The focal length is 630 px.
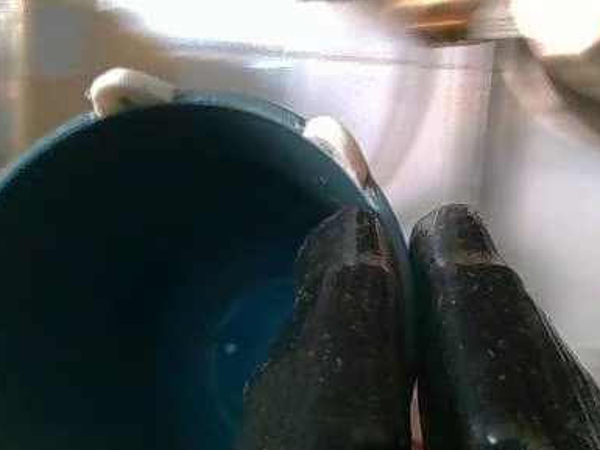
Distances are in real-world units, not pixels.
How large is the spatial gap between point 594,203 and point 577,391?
415mm

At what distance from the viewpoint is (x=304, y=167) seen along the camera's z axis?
0.377ft

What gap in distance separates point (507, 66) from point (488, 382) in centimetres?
41.8

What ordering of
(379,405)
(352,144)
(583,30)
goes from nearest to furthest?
(379,405)
(352,144)
(583,30)

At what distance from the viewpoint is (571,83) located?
38.5 cm

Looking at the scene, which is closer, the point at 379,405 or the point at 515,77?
the point at 379,405

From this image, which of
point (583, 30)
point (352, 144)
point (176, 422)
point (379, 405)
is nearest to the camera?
point (379, 405)

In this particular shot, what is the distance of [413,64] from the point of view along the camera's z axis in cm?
47.8

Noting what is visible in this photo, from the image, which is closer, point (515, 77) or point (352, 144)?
point (352, 144)

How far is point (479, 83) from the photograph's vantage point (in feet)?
1.478

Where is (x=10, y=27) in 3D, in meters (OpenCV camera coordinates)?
(-0.179, -0.123, 0.398)

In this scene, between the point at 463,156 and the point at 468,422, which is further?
the point at 463,156

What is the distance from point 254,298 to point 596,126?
31.5 centimetres

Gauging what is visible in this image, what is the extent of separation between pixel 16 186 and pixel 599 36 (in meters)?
0.361

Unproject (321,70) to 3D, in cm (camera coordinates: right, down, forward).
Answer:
(1.8, -12.6, 51.0)

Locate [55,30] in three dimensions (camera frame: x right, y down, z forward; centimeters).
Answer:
(-16.0, -12.8, 42.0)

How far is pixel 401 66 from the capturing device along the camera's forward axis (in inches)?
18.98

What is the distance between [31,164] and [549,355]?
0.088m

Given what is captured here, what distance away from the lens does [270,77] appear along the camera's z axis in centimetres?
52.9

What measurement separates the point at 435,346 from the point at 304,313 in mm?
15

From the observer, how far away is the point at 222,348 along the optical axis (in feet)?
0.558

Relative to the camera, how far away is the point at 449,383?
0.209ft

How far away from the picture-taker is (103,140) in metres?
0.113
